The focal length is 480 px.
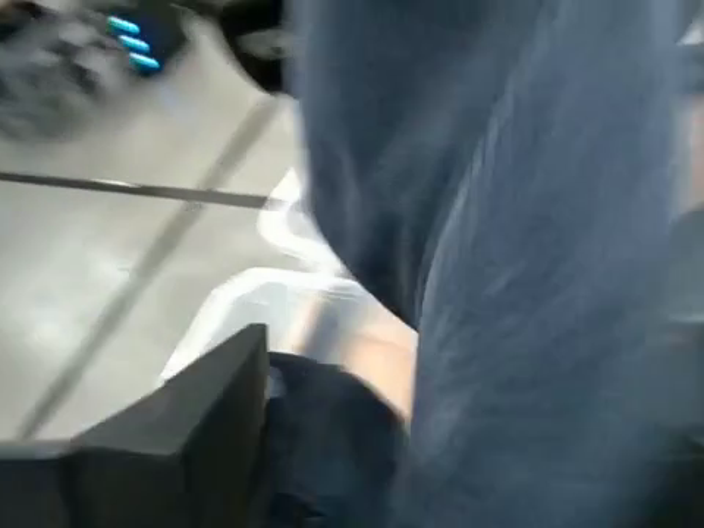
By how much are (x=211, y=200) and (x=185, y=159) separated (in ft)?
1.449

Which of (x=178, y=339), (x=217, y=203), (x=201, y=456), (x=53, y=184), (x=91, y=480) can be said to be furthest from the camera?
(x=53, y=184)

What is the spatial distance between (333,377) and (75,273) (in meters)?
2.104

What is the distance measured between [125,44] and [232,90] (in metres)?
0.981

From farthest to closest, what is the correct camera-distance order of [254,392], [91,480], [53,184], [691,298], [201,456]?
[53,184] → [691,298] → [254,392] → [201,456] → [91,480]

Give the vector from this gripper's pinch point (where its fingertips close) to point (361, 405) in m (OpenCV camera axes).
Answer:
(0.004, 0.087, 0.250)

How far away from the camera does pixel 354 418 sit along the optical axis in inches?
13.75

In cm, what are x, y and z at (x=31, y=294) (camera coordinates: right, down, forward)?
(-144.8, 13.5, 203.3)

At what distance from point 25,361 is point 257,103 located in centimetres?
174.8

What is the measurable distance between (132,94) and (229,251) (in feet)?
6.483

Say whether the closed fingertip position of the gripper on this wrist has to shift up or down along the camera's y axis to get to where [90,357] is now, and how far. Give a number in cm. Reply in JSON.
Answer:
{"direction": "down", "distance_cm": 32.7}

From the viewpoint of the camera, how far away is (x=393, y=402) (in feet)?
1.362

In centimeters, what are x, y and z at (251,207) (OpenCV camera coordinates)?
(-44.3, -24.7, 205.6)

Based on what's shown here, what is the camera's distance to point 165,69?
325.9 centimetres

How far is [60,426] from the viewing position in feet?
4.982

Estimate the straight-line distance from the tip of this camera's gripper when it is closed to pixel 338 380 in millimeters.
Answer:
252

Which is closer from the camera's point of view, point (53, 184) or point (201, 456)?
point (201, 456)

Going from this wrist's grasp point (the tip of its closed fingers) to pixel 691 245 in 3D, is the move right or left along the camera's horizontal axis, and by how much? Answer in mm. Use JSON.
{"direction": "right", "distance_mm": 291}

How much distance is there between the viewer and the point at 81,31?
9.936 feet

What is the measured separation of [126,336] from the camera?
172.4cm

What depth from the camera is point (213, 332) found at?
31.4 centimetres

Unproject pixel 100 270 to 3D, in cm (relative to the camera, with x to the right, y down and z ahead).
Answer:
(-111.3, 2.9, 201.8)

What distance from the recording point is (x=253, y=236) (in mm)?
1921

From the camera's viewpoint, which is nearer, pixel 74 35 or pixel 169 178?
pixel 169 178

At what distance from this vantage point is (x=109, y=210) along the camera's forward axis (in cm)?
232.1

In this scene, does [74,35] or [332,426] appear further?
[74,35]

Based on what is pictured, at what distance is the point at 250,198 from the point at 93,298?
0.790 m
